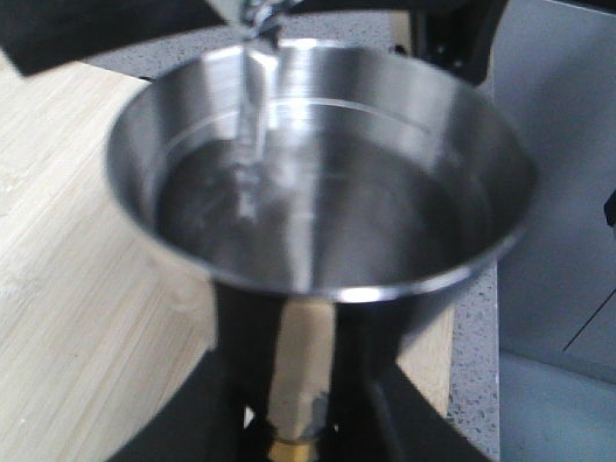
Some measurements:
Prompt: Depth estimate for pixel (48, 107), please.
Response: Its depth is about 30.0 centimeters.

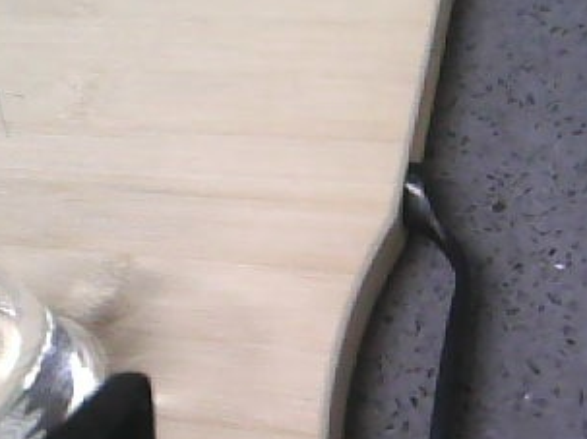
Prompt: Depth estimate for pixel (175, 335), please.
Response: Its depth is about 23.5 centimeters.

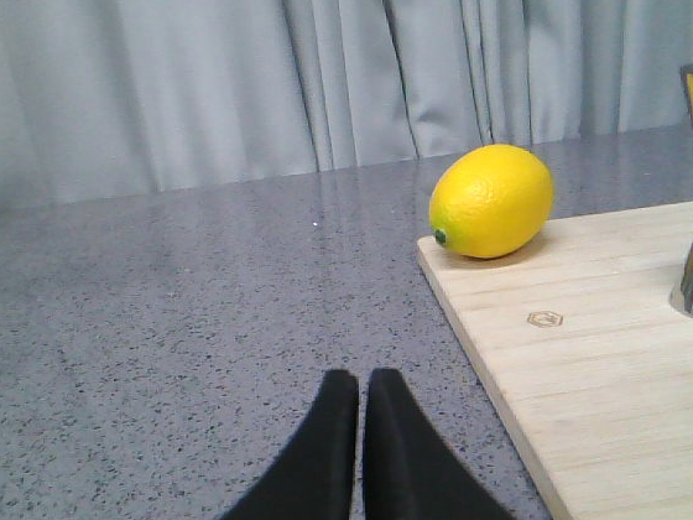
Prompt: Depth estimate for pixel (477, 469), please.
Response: Its depth is about 24.3 centimeters.

